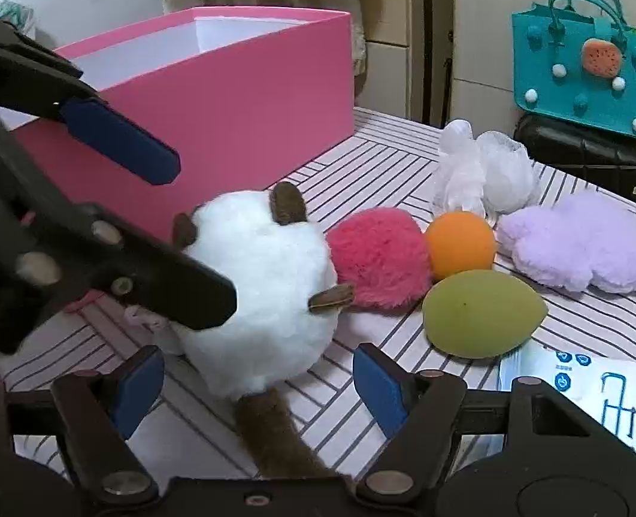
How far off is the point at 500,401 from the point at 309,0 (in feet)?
3.982

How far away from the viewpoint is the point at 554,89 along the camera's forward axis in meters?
0.723

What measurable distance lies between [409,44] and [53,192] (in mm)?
1243

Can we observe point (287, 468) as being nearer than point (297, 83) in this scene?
Yes

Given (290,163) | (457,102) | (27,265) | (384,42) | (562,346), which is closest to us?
(27,265)

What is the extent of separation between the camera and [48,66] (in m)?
0.146

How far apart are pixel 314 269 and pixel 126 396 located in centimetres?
8.6

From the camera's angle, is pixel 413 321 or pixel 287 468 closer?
pixel 287 468

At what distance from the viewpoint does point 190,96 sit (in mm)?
232

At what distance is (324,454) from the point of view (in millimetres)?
164

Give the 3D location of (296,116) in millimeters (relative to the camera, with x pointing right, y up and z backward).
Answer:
(-14, 103, -315)

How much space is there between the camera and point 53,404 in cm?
7.4

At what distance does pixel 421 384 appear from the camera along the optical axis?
0.104 meters

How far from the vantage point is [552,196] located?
1.018ft

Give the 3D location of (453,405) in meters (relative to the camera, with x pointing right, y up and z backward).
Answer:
(0.029, -0.031, -0.088)

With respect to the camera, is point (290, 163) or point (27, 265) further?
point (290, 163)

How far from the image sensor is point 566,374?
0.158 metres

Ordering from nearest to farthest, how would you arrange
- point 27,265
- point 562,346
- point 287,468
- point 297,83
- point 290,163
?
point 27,265
point 287,468
point 562,346
point 297,83
point 290,163

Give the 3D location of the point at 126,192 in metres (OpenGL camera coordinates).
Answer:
(-0.103, 0.036, -0.223)

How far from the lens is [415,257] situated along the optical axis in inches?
8.09

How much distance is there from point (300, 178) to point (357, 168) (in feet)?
0.150

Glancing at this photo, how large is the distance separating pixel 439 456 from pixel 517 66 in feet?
2.825

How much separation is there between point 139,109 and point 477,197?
20.2 cm
